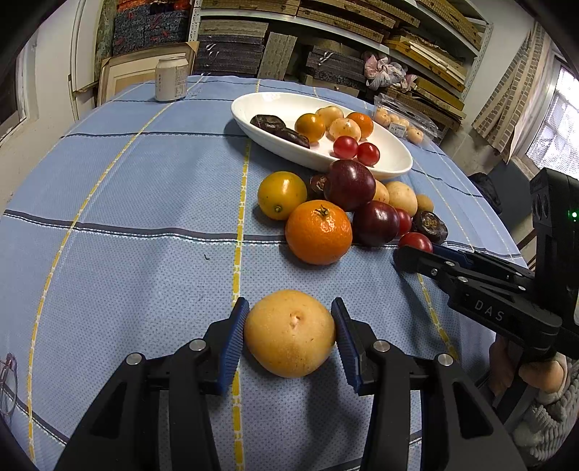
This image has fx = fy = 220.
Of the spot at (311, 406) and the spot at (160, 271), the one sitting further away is the spot at (160, 271).
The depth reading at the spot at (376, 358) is 0.069 m.
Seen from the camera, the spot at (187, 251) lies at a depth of 0.141 m.
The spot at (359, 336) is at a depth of 0.082 m.
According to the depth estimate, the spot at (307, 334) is 0.091 m from the camera.
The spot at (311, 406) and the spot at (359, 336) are 0.057 m apart.
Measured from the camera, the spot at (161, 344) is 0.101 m away.
